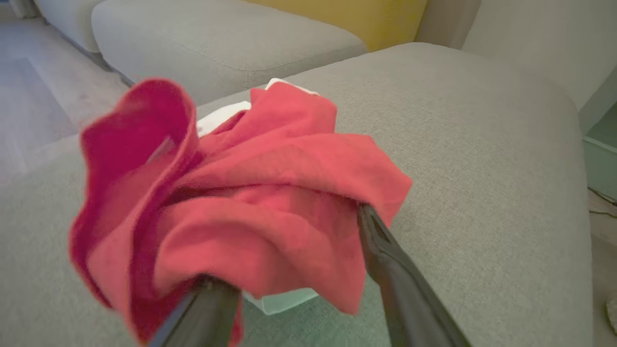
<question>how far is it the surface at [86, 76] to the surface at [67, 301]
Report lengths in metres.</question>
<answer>1.598 meters</answer>
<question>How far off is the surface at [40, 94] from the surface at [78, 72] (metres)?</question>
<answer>0.263 meters</answer>
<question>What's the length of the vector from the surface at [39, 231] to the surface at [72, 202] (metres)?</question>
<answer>0.032 meters</answer>
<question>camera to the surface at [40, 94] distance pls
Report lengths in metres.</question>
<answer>1.083 meters</answer>
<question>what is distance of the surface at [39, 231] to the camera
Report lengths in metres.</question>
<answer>0.191 meters</answer>
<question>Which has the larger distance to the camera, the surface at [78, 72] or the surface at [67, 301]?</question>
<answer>the surface at [78, 72]</answer>
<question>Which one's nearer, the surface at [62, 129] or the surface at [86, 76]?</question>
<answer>the surface at [62, 129]</answer>
